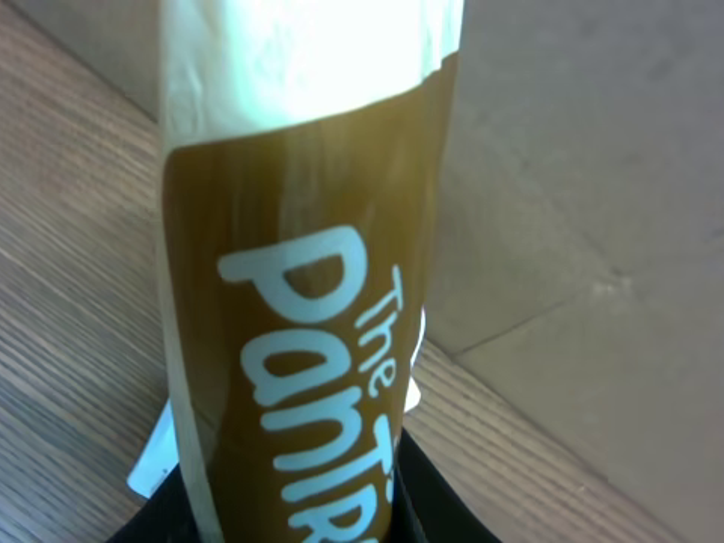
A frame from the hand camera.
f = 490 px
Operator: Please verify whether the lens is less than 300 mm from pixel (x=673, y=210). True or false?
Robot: True
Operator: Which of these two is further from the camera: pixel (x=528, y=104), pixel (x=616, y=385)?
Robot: Pixel (x=616, y=385)
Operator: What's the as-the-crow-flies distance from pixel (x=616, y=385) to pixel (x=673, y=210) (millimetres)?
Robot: 117 mm
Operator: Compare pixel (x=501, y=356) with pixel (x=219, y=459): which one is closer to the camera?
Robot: Pixel (x=219, y=459)
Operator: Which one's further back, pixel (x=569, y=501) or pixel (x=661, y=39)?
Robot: Pixel (x=569, y=501)
